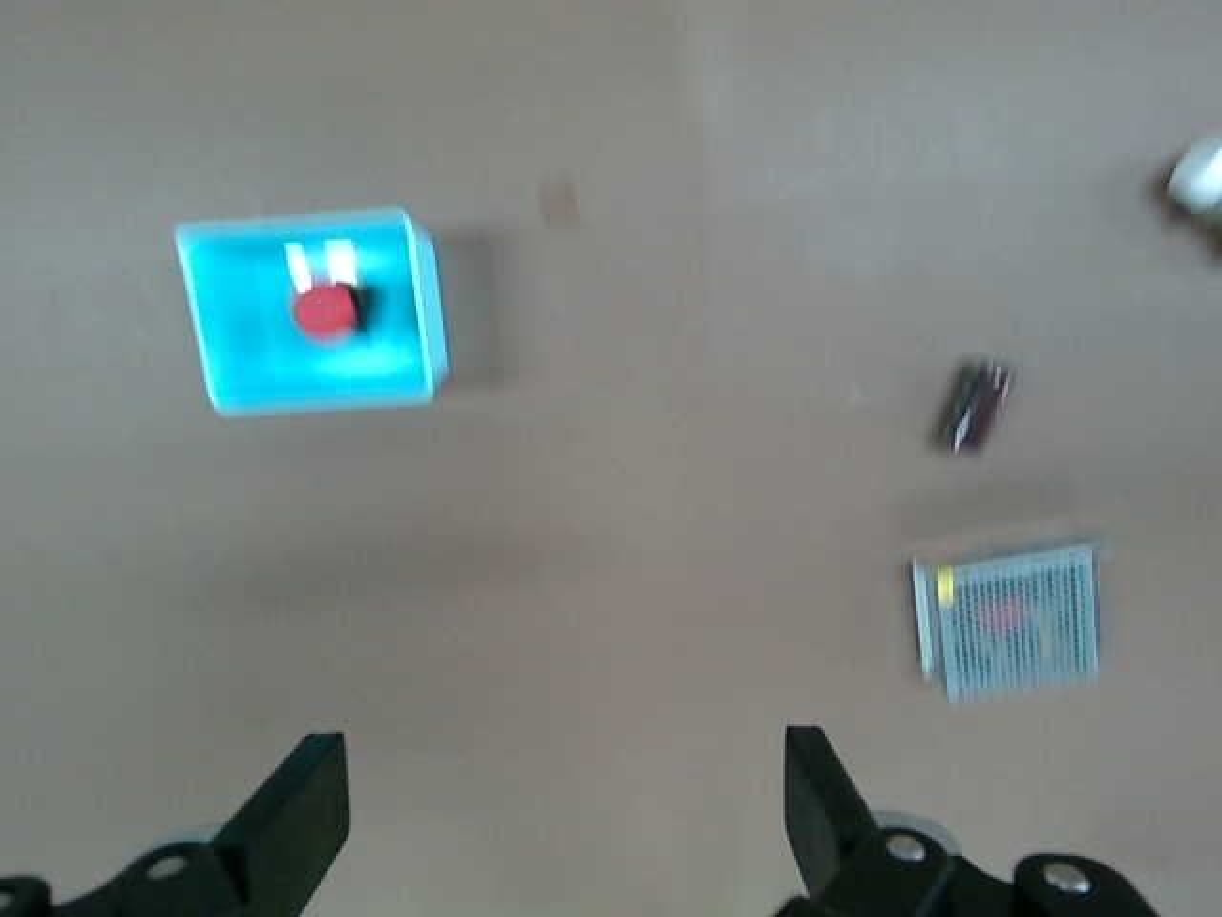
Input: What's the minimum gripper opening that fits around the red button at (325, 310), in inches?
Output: About 1.6 inches across.
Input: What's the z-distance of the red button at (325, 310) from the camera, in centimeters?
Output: Depth: 44.6 centimeters.
